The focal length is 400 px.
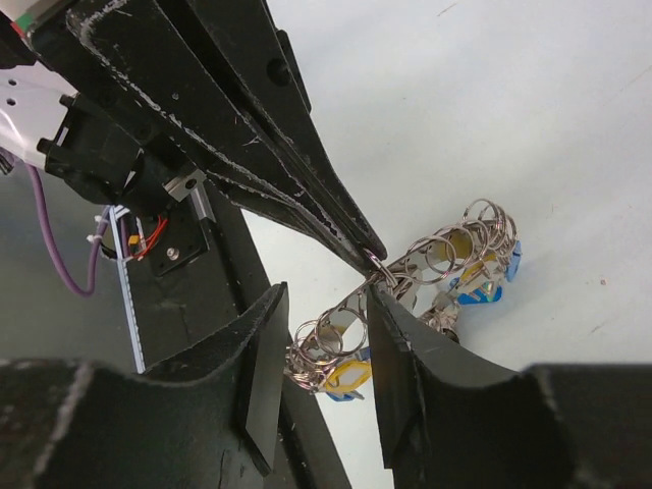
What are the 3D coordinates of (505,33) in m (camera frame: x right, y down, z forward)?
(0.185, -0.226, 0.416)

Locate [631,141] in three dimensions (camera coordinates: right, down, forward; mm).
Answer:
(257, -91, 336)

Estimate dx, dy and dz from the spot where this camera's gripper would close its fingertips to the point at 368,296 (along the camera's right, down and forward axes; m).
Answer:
(0.015, 0.001, -0.008)

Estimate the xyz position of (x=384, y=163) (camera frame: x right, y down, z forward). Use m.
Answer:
(0.055, -0.086, 0.409)

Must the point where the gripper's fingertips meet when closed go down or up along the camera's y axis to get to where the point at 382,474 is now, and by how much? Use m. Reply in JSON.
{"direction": "down", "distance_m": 0.163}

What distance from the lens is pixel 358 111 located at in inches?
17.48

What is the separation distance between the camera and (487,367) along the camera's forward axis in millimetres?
73

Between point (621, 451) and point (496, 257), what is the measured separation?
0.19m

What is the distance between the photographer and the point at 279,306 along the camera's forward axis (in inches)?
4.89

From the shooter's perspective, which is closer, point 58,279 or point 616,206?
point 616,206

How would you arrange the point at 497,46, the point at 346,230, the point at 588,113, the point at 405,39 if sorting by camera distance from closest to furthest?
1. the point at 346,230
2. the point at 588,113
3. the point at 497,46
4. the point at 405,39

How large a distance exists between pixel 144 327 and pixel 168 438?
1.411 feet

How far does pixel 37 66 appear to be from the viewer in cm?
33.7

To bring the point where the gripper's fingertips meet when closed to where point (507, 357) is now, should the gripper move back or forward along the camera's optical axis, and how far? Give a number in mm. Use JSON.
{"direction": "forward", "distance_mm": 161}

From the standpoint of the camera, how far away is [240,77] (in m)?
0.13

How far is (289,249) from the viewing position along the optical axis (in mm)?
412

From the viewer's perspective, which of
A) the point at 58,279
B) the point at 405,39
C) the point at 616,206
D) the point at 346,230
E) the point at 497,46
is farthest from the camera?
the point at 58,279

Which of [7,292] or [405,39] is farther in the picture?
[7,292]

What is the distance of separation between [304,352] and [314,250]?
214 mm

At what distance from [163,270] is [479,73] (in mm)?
401

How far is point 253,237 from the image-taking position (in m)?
0.43

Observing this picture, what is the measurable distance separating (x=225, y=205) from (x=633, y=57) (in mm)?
433

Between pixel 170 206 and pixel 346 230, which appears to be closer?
pixel 346 230

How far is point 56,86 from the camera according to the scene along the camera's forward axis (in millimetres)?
347

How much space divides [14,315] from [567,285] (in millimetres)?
643

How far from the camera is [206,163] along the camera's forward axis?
17.1 centimetres

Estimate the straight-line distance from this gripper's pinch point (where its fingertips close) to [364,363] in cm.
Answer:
6.3
